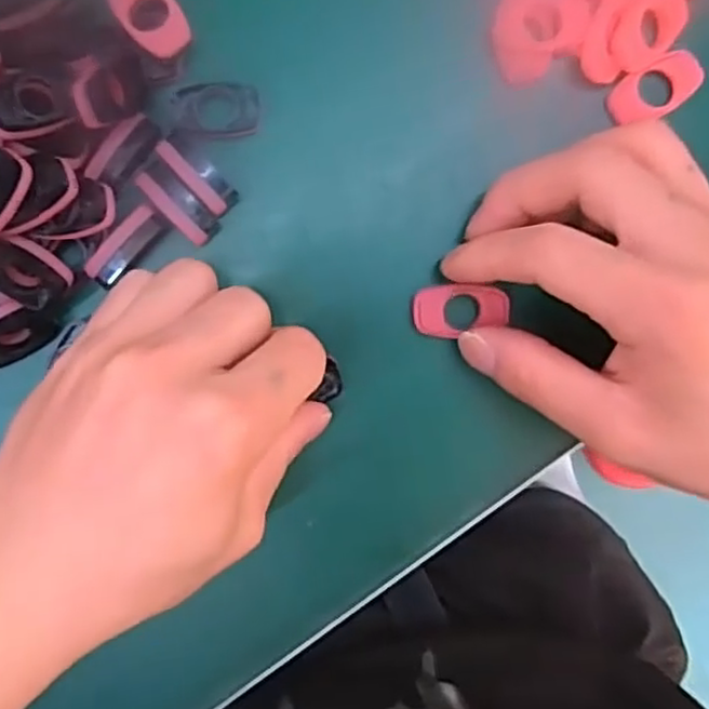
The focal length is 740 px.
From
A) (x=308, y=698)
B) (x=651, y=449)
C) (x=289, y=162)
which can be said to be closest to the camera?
(x=651, y=449)

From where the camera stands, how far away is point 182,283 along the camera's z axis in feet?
0.745

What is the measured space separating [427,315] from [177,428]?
113 millimetres

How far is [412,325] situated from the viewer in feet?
0.896

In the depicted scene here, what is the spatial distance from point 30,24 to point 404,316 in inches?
6.58

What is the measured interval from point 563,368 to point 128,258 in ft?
0.487

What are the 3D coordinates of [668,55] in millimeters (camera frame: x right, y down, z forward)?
(110, -106, 269)

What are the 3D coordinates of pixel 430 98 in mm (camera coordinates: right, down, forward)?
(27, -93, 268)

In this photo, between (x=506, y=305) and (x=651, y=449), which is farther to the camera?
(x=506, y=305)

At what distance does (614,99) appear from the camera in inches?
10.66

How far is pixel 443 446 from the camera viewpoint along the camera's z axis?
0.281 meters

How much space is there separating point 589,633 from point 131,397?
0.859 ft

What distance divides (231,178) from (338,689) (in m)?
0.237

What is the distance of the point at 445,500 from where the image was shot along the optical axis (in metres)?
0.284

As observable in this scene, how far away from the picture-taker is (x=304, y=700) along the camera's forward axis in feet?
1.147

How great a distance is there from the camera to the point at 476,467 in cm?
28.2

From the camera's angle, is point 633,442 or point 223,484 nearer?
point 223,484

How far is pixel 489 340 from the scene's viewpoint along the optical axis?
258 millimetres

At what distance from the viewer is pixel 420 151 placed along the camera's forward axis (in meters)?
0.270

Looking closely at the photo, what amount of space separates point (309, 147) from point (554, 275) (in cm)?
10.1

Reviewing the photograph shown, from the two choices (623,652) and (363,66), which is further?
(623,652)

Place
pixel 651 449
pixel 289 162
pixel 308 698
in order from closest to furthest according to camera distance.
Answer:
pixel 651 449
pixel 289 162
pixel 308 698

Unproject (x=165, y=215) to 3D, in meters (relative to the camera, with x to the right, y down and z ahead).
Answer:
(-0.066, -0.049, 0.252)
